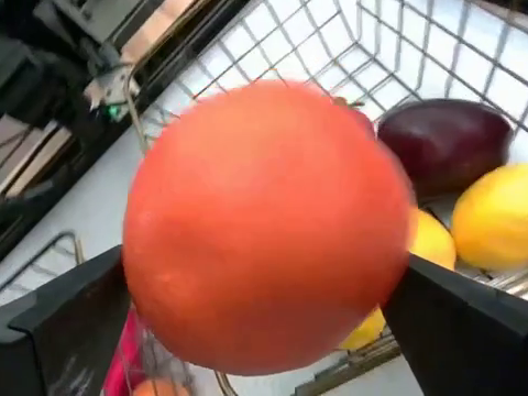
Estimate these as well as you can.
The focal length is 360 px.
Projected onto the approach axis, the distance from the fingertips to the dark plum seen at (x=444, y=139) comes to 11.1 cm.
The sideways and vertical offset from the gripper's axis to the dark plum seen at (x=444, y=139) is 12.3 cm right and 1.6 cm up.
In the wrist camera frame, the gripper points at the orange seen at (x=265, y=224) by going up.
